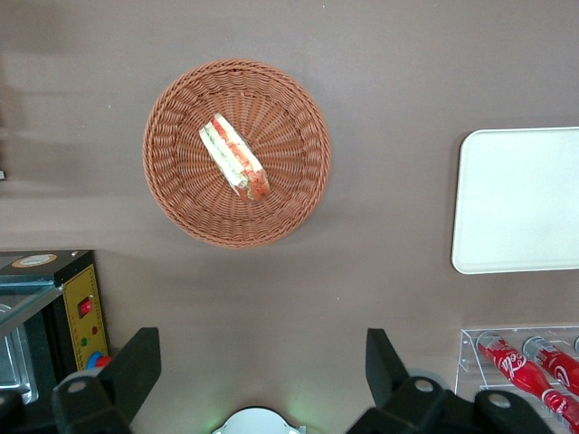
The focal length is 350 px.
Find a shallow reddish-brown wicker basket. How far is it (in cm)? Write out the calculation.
Pixel: (176, 194)
Edges: (236, 59), (236, 247)
Apparent span = 247 - 59 = 188 px
Actual span: about 29.1 cm
Depth = focal length * actual span / apparent span = 350 * 29.1 / 188 = 54.2 cm
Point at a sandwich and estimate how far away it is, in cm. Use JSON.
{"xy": [235, 155], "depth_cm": 50.2}
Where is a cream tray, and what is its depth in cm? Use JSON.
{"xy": [521, 198], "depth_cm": 63.7}
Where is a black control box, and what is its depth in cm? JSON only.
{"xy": [54, 306], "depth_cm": 52.4}
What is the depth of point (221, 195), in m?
0.604
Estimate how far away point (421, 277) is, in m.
0.671
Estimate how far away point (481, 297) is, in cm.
68.6
